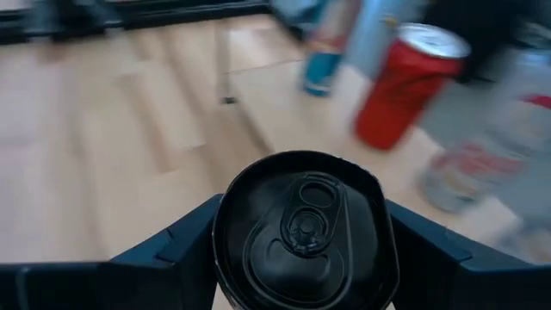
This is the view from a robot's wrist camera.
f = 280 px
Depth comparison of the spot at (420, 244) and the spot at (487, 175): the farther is the spot at (487, 175).
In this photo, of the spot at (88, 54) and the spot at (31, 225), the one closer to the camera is the spot at (31, 225).
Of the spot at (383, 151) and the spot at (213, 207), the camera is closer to the spot at (213, 207).
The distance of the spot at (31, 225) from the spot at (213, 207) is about 28.2 cm.
